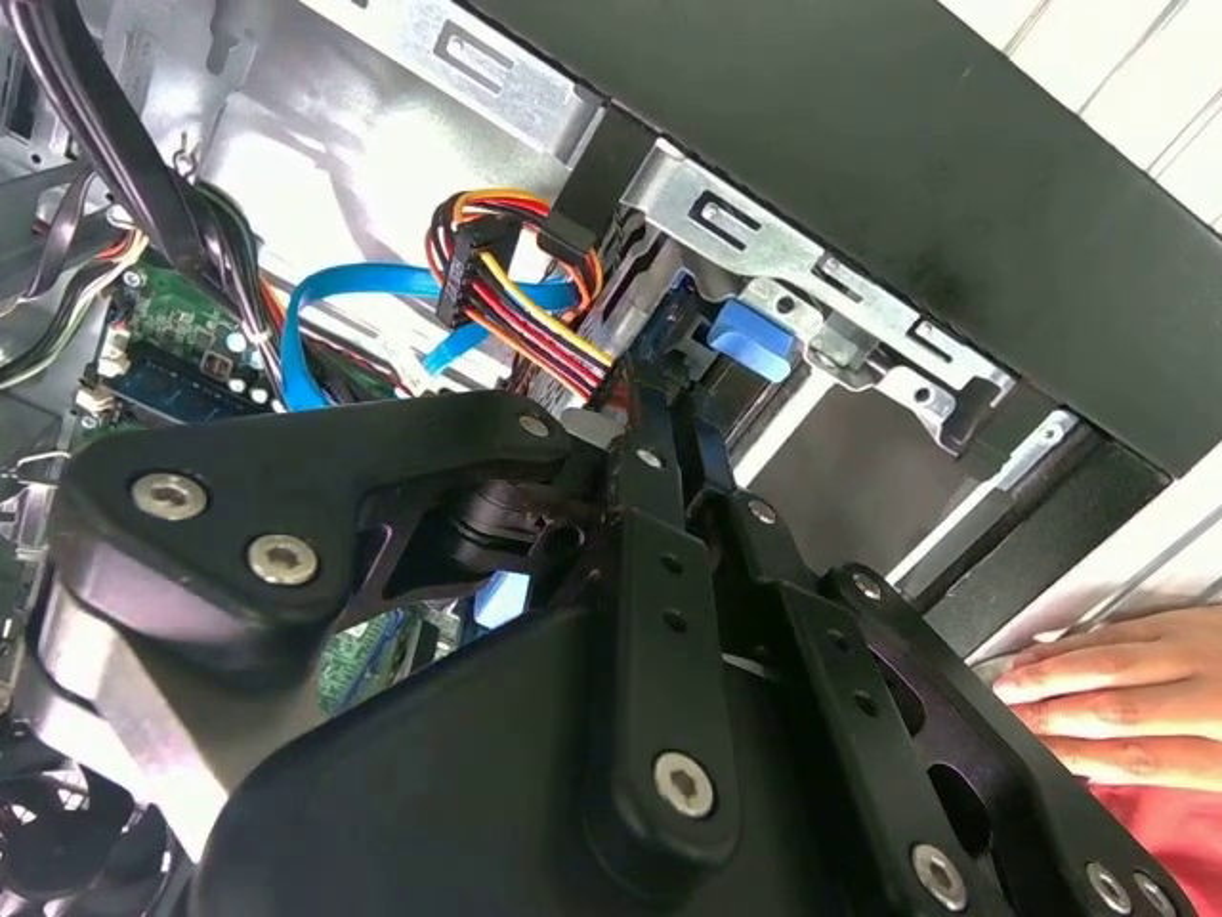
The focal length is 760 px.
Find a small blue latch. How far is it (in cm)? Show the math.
Pixel: (745, 335)
Edges: (717, 320), (790, 362)
Span in the image = √((790 - 717)² + (362 - 320)²) = 84 px
Actual span ≈ 1.6 cm
Distance = focal length · actual span / span in the image = 760 · 1.6 / 84 = 14.5 cm
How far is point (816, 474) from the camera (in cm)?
25.5
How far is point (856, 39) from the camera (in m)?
0.11
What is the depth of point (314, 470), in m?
0.08
